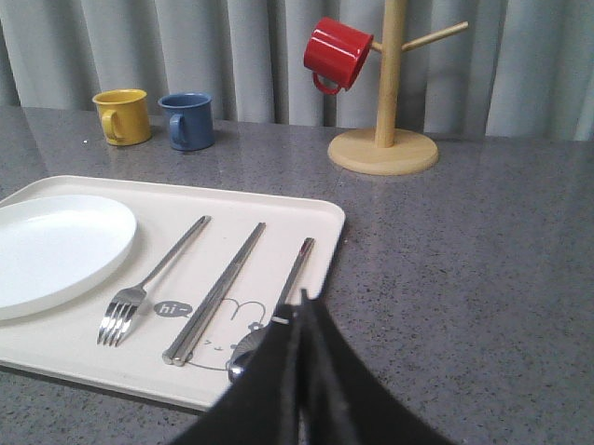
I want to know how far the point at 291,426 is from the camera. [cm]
Looks like 6.7 cm.

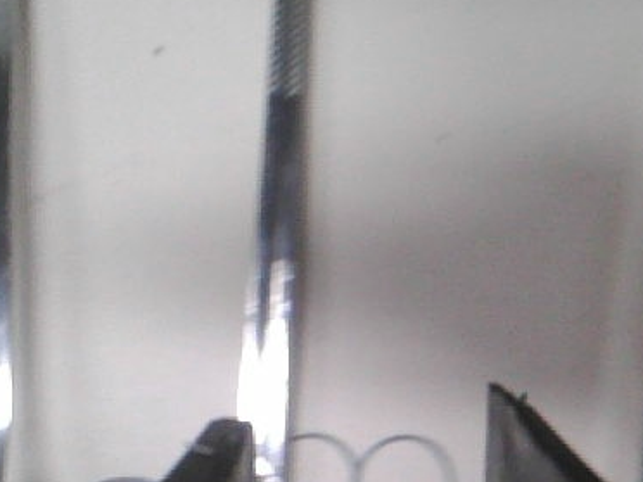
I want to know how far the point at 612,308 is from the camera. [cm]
Looks like 18.5 cm.

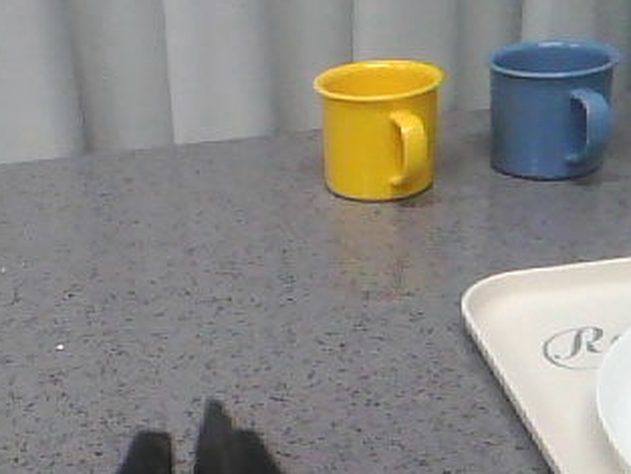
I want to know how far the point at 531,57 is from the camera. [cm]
Looks like 66.6 cm.

